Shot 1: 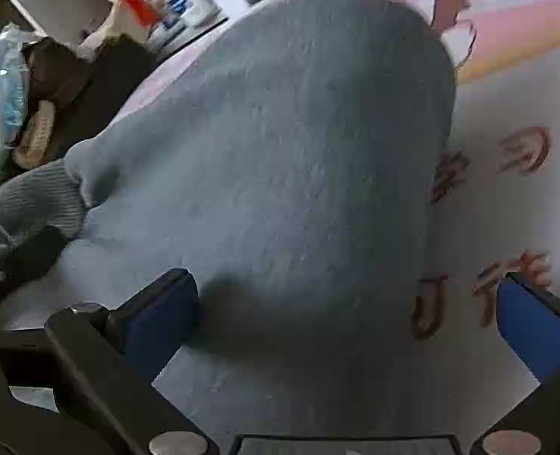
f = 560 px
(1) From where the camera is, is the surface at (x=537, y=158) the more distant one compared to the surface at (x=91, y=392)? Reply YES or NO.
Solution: YES
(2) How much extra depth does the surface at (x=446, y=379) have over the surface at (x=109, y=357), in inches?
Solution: 3.3
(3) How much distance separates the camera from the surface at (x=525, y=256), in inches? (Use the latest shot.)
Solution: 6.8
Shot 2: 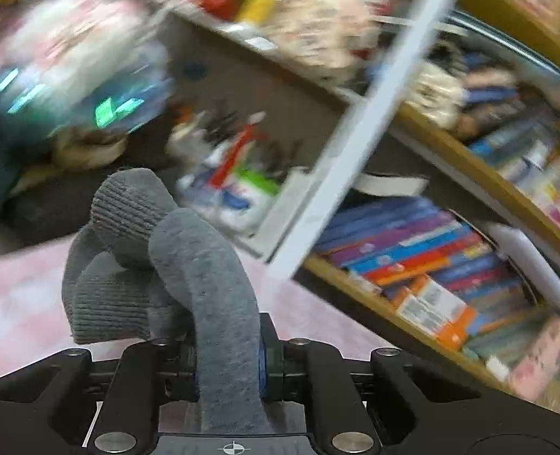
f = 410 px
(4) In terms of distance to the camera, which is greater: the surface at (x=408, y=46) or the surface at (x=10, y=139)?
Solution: surface at (x=408, y=46)
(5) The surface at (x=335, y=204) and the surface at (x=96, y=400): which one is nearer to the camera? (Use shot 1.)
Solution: surface at (x=96, y=400)
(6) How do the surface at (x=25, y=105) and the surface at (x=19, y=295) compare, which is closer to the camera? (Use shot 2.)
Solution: surface at (x=19, y=295)
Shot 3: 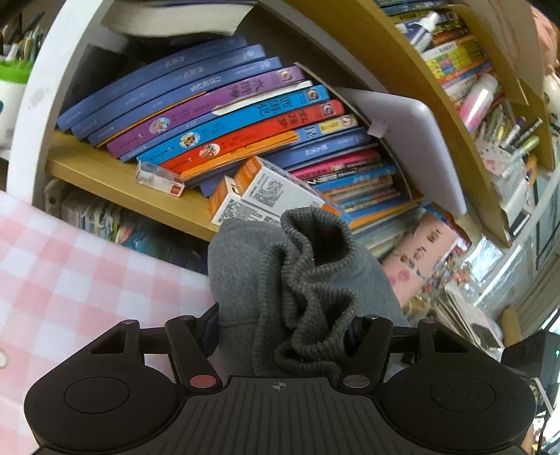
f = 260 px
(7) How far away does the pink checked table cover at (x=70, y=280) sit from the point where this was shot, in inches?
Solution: 5.7
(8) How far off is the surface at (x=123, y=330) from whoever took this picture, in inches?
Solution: 3.1
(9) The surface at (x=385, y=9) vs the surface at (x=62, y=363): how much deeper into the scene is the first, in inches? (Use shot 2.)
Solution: 22.5
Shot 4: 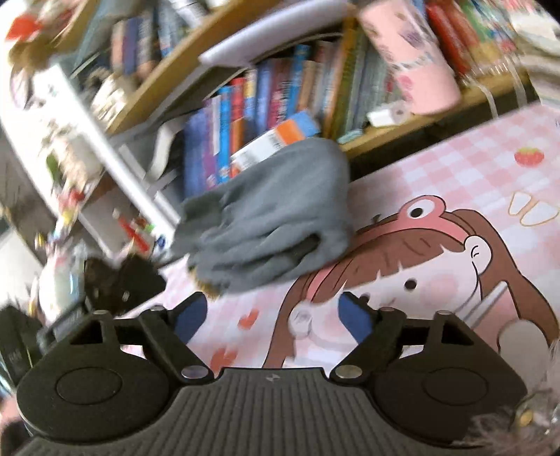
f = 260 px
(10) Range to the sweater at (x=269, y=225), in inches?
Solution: 9.2
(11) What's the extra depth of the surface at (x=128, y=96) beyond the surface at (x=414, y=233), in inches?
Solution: 8.0
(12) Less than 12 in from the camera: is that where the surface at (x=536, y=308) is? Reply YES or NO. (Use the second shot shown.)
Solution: NO
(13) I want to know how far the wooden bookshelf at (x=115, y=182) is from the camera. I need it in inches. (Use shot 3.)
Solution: 8.4
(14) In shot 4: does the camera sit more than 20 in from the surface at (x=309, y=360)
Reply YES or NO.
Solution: NO
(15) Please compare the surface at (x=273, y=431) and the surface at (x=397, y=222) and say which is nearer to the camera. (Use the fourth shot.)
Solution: surface at (x=273, y=431)
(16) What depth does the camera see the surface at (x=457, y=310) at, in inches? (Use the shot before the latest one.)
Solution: 18.4
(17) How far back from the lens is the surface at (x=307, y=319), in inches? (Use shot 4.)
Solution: 8.0
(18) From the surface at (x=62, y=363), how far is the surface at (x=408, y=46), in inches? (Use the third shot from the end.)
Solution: 24.3
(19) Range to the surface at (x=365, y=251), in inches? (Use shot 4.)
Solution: 8.8
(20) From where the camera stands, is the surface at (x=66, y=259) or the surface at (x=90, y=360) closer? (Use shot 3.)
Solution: surface at (x=90, y=360)
